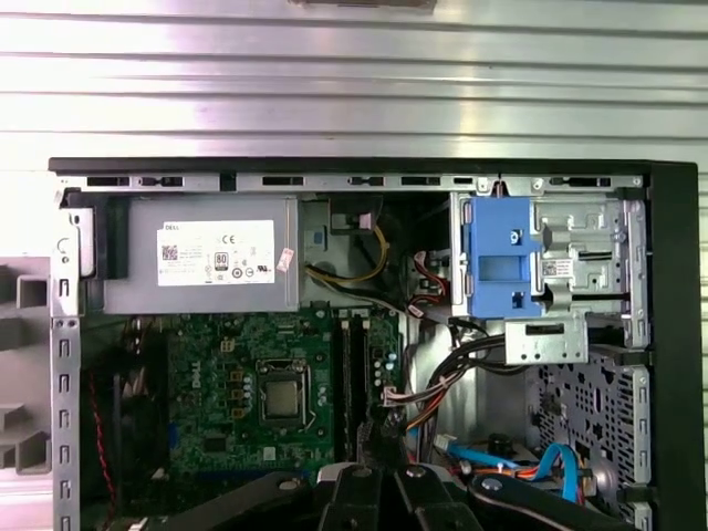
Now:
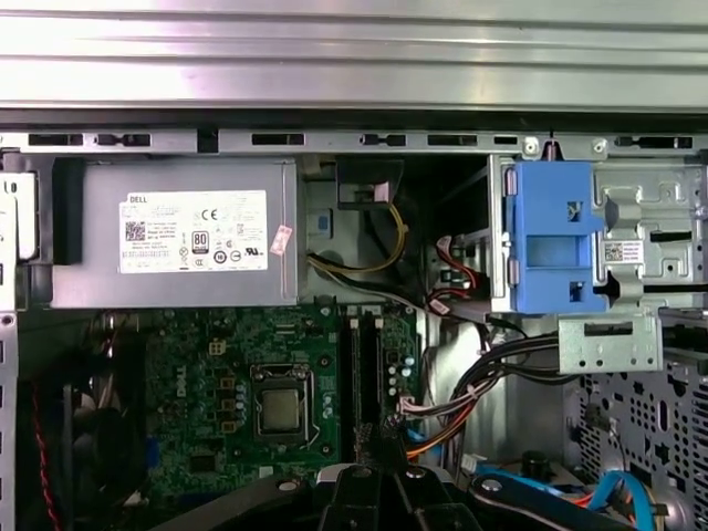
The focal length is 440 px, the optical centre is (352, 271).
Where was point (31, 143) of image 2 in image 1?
[89, 184]
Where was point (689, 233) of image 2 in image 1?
[610, 253]
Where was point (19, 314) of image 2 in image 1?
[80, 319]
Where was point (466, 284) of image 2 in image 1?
[439, 291]
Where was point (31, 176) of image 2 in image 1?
[90, 210]
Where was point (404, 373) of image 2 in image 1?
[387, 367]
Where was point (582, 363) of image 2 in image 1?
[523, 356]
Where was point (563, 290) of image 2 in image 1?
[508, 299]
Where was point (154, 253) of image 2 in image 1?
[184, 270]
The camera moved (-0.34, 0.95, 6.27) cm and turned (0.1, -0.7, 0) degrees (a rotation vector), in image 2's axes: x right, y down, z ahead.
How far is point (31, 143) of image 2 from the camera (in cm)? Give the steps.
In image 1: (89, 184)
Lens distortion: small
Corrected for the turn = (89, 184) rotated by (-0.1, 0.7, 0) degrees = (96, 185)
Parallax in x = 96 − 31 = 65 px
Pixels from centre = 96 − 352 = -256 px
Depth = (focal length × move right − pixels from centre × move ahead) ÷ parallax = (440 × (-0.34) − (-256) × 6.27) ÷ 65 = (-149.6 − (-1605.12)) ÷ 65 = 1455.52 ÷ 65 = 22.4 cm
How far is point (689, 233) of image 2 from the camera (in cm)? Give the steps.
In image 1: (610, 253)
Lens distortion: small
Corrected for the turn = (610, 253) rotated by (-0.1, 0.7, 0) degrees = (617, 254)
Parallax in x = 617 − 689 = -72 px
Pixels from centre = 617 − 352 = 265 px
Depth = (focal length × move right − pixels from centre × move ahead) ÷ parallax = (440 × (-0.34) − 265 × 6.27) ÷ (-72) = (-149.6 − 1661.55) ÷ (-72) = -1811.15 ÷ (-72) = 25.2 cm
